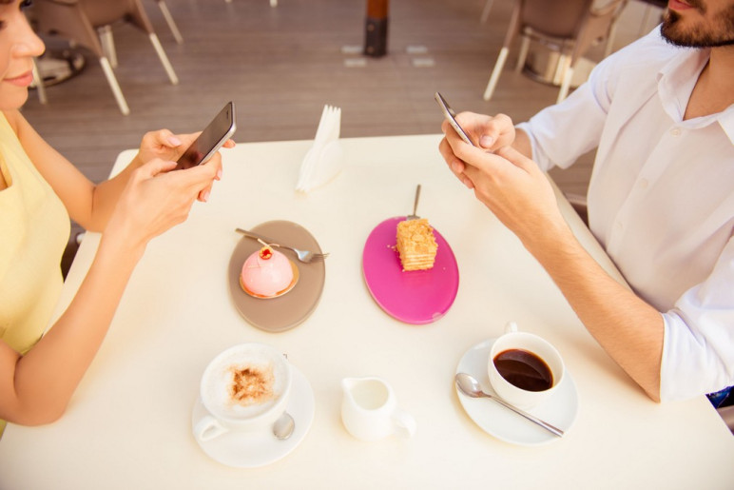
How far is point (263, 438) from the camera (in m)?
0.78
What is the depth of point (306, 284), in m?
1.02
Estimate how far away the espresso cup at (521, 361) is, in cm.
83.6
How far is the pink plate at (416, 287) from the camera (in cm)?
105.1
